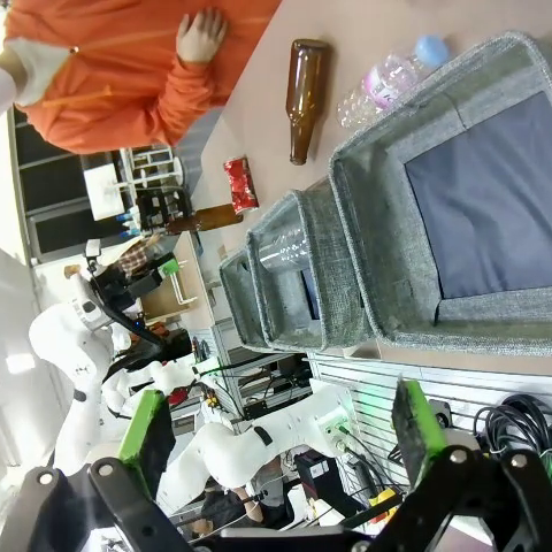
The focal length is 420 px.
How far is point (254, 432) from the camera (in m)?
0.993
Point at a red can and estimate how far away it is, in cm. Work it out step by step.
Position in the image: (236, 167)
Edges: (234, 158), (247, 211)
Apparent span = sqrt((247 - 234)**2 + (211 - 158)**2) = 55 px
True span ~ 12.3 cm
Depth = focal length * true span / apparent span = 420 * 12.3 / 55 = 93.9 cm
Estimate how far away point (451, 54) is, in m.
0.341
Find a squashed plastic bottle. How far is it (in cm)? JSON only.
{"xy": [397, 74], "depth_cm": 36.0}
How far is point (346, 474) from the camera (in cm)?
111.6
